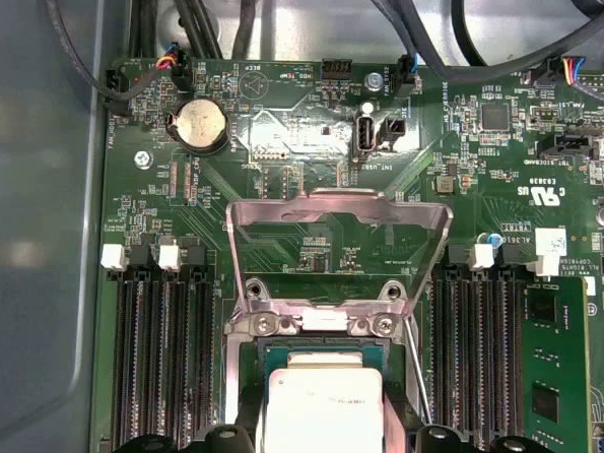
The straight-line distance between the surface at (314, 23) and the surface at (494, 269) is 13.4 cm.
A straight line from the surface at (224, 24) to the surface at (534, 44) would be 14.5 cm long.
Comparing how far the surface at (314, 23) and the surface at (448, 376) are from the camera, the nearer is the surface at (448, 376).
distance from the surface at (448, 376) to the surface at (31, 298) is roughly 14.9 cm
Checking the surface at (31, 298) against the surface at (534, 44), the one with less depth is the surface at (31, 298).
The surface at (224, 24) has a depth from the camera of 19.0 cm.
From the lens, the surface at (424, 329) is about 15.8 cm away.
